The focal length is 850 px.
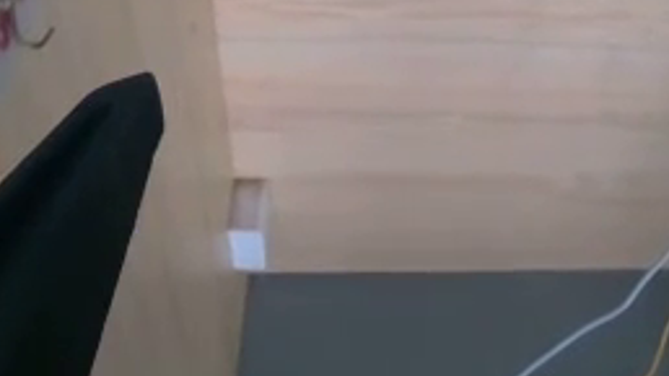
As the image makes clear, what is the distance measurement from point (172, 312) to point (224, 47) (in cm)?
32.7

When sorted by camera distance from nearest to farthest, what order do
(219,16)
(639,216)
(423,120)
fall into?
(219,16) → (423,120) → (639,216)

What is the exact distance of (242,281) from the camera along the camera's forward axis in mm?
1195

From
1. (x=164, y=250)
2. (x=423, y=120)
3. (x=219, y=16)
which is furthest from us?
(x=423, y=120)

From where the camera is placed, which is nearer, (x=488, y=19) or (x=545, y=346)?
(x=488, y=19)

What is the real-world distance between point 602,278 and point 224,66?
64.7 cm

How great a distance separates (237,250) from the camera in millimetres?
1090

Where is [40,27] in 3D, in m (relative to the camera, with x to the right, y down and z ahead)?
(-0.124, -0.069, 0.384)

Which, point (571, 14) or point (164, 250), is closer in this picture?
point (164, 250)

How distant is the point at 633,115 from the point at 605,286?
0.32m

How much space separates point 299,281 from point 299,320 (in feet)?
0.20

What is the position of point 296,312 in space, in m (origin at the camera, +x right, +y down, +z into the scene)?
(-0.046, 0.173, 1.233)

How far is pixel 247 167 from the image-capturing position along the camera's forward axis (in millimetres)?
1093

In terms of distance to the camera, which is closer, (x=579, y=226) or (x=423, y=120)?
(x=423, y=120)

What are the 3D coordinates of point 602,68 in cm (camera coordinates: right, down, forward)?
(31.3, -13.6, 97.0)

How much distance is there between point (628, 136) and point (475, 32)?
268 mm

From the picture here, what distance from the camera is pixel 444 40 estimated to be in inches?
36.98

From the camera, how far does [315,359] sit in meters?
1.19

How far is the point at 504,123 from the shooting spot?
1.04 meters

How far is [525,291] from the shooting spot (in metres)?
1.24

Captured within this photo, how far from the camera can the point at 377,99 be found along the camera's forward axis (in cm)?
100.8

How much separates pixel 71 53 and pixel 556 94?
69.5 centimetres

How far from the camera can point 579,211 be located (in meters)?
1.17
